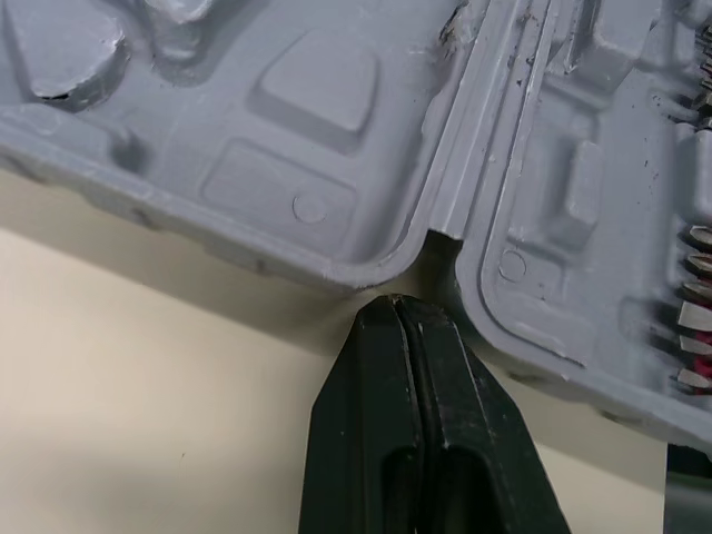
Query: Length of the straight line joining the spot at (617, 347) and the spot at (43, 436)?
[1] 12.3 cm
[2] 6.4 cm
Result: [1]
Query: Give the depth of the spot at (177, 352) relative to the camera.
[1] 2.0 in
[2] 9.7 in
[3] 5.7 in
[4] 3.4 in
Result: [4]
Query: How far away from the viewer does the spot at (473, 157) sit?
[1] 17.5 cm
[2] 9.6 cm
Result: [2]
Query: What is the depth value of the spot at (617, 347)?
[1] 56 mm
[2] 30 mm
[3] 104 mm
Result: [3]
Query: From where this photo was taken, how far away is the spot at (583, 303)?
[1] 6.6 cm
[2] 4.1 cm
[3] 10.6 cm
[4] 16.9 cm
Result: [3]
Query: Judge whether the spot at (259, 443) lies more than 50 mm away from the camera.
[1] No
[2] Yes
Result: [2]
